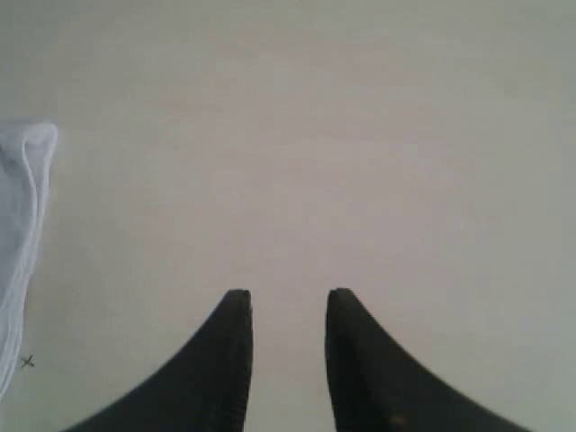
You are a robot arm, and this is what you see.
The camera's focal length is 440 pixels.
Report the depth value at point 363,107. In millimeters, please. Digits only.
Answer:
281
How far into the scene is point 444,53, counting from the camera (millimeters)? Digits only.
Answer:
286
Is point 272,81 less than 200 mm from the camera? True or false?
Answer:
false
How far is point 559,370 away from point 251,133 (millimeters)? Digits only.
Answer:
213
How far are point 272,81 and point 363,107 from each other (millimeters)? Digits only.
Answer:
63
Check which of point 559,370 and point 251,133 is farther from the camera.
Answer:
point 251,133
